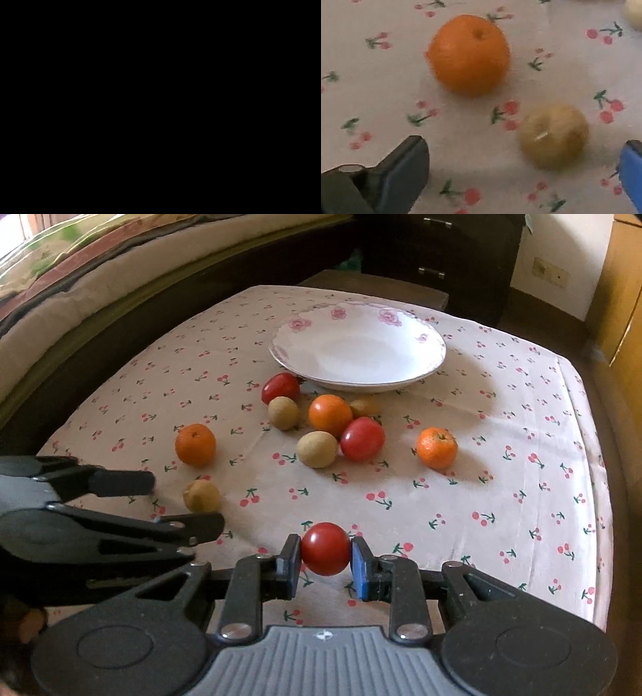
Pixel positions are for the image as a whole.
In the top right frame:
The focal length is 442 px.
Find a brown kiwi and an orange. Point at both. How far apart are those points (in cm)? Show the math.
Brown kiwi: pixel (553, 134), depth ~ 16.1 cm
Orange: pixel (468, 53), depth ~ 17.5 cm
Gap in the image plane ~ 4.4 cm
Depth gap = 17.5 - 16.1 = 1.4 cm
Straight-line distance = sqrt(gap in the image plane**2 + depth gap**2) = sqrt(4.4**2 + 1.4**2) = 4.6 cm
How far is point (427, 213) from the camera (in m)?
0.16
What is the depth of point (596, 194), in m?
0.17
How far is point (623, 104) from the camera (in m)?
0.20
